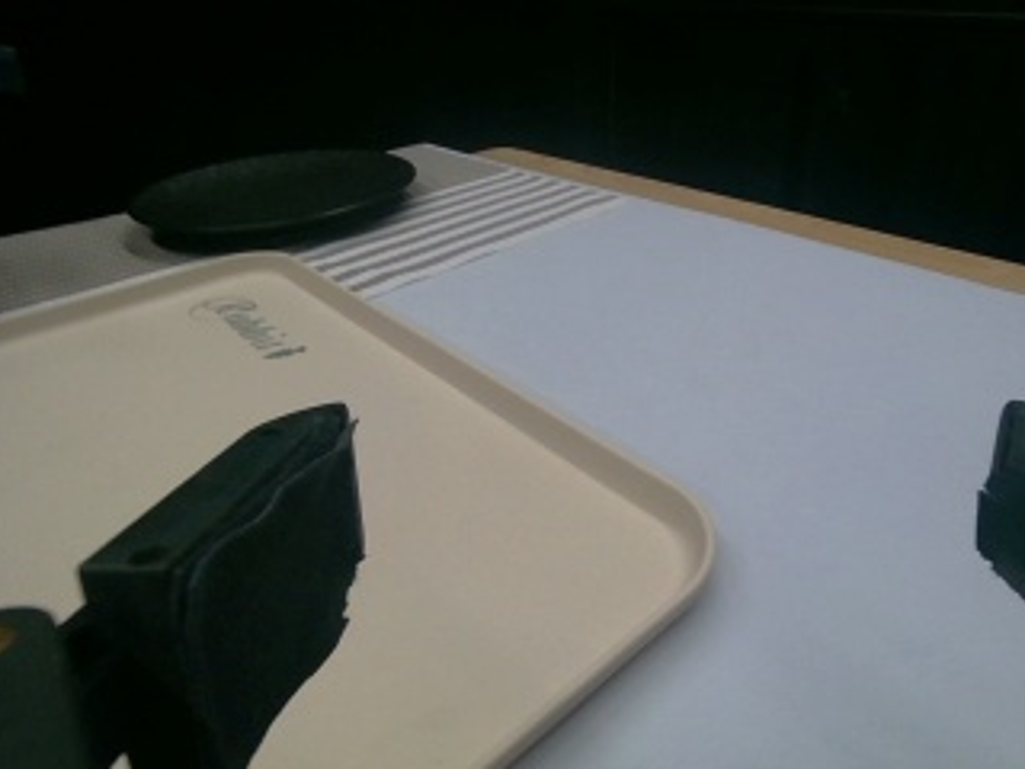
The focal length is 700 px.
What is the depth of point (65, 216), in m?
0.59
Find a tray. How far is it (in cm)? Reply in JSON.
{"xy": [539, 546], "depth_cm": 22.9}
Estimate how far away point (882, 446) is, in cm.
27.6
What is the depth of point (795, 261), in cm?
43.7
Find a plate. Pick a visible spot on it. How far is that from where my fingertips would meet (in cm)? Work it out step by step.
Where the fingertips would meet: pixel (661, 437), depth: about 11.2 cm
Plate: pixel (261, 200), depth: about 54.3 cm
Forward = object depth - fingertip depth = 54.3 - 11.2 = 43.1 cm
Right of the fingertips: about -28.0 cm
Down from the fingertips: about -15.4 cm
Straight-line distance = sqrt(forward^2 + right^2 + down^2) = sqrt(43.1^2 + (-28.0)^2 + (-15.4)^2) = 53.7 cm
